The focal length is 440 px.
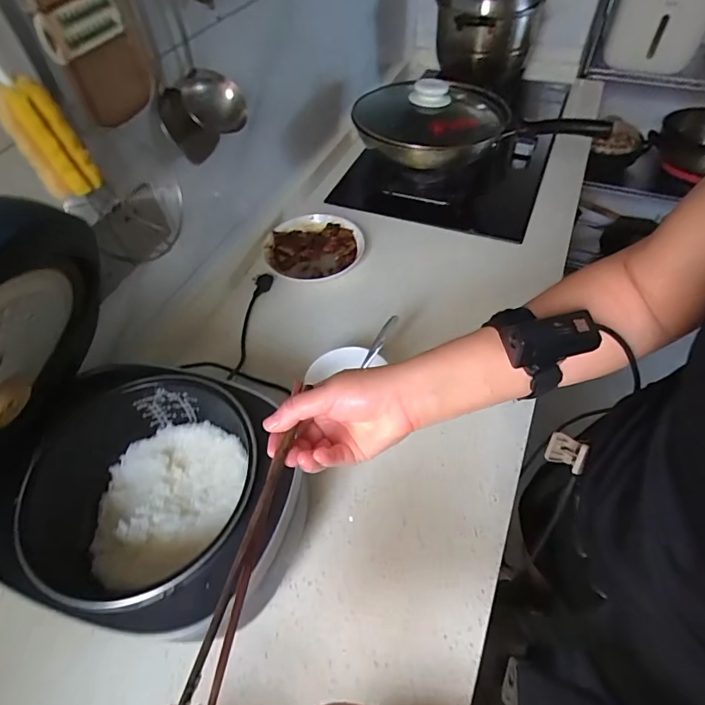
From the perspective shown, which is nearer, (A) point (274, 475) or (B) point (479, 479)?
(A) point (274, 475)

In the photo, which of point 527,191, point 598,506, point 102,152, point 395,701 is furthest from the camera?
point 527,191

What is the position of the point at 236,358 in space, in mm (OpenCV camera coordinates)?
(-210, 10, 798)

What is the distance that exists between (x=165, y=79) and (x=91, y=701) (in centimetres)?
74.6

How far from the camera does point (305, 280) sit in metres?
0.809

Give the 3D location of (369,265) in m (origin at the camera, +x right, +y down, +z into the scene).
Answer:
(0.032, -0.168, 0.852)

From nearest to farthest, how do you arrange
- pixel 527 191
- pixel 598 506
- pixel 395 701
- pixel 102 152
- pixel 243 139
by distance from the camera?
pixel 598 506 → pixel 395 701 → pixel 102 152 → pixel 243 139 → pixel 527 191

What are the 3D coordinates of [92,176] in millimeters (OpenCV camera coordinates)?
(-263, -178, 445)

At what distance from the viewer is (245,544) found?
0.300 m

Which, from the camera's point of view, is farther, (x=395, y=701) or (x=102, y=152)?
(x=102, y=152)

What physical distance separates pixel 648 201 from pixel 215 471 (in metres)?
1.807

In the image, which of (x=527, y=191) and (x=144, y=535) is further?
(x=527, y=191)

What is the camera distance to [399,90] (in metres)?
0.913

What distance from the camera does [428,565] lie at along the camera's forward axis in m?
0.549

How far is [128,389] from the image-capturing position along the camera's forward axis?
0.519m

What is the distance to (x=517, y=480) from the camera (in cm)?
60.4

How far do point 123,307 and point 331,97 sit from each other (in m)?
0.609

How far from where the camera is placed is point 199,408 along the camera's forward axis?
0.563 meters

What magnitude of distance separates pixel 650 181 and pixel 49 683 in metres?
1.978

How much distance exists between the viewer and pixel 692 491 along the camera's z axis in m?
0.239

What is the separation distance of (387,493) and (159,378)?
1.086ft

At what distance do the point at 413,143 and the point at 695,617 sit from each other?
2.574 feet

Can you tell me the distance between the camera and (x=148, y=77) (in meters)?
0.540
